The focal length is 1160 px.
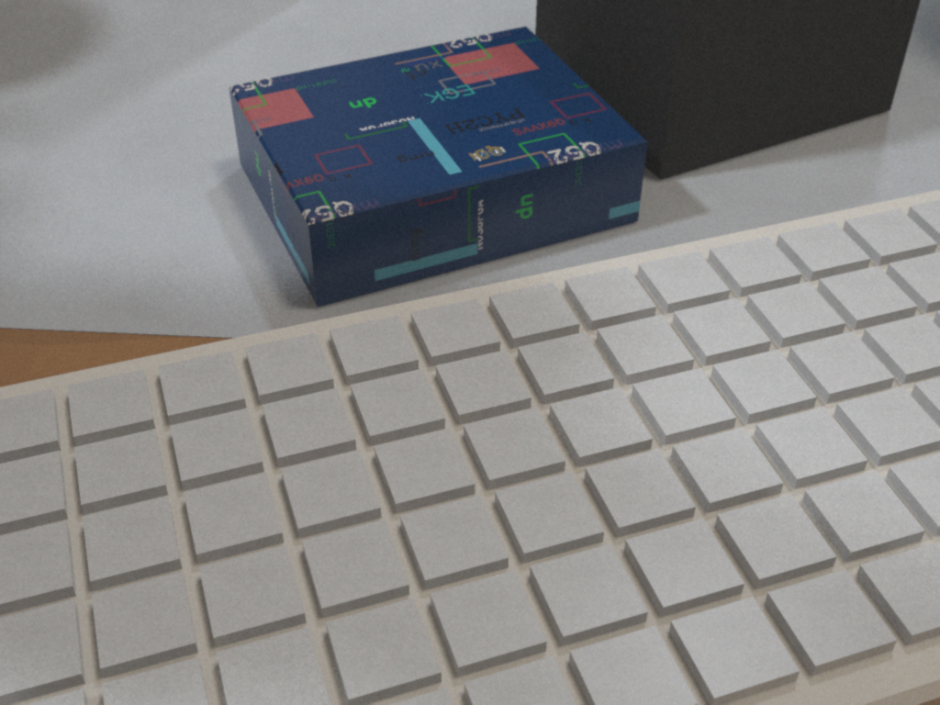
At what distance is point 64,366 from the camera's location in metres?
0.276

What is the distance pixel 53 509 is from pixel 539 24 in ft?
0.741

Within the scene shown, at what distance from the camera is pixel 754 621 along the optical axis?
20.1 cm

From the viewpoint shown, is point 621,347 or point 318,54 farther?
point 318,54

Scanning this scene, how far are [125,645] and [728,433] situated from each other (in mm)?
122

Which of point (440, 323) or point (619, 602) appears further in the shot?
point (440, 323)

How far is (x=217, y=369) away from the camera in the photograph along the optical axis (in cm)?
25.0

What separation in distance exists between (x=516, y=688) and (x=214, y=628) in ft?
0.174

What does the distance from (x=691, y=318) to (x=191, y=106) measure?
0.612 feet

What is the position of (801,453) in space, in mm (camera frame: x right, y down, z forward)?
(66, 20, 232)

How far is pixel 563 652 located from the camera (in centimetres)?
20.0

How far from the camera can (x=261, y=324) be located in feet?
0.942

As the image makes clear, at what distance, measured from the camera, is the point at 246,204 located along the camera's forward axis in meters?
0.326

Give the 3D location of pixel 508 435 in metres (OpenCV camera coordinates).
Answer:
(0.008, 0.017, 0.235)

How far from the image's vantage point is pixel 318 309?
0.956 ft

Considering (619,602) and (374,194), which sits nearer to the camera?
(619,602)

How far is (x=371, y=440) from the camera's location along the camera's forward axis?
0.773 ft
